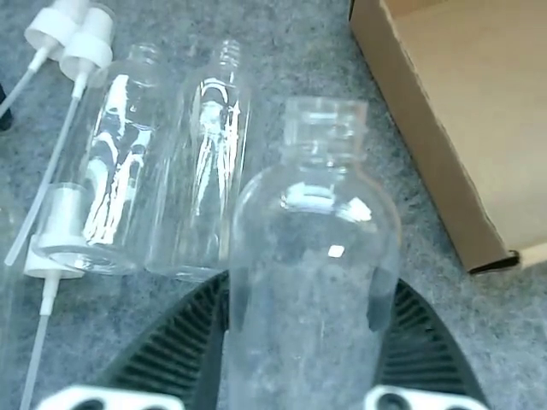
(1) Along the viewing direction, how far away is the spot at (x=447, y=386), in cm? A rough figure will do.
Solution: Looks like 8 cm.
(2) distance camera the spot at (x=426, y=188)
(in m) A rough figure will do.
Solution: The camera is 0.18 m from the spot at (x=426, y=188).
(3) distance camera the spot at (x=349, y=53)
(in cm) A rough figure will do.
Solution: It's 21 cm away.
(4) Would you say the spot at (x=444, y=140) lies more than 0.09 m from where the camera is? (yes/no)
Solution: Yes
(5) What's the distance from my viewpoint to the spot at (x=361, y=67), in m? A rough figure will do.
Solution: Approximately 0.21 m.
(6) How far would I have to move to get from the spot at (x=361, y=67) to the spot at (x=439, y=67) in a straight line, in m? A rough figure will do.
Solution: 0.04 m or so.
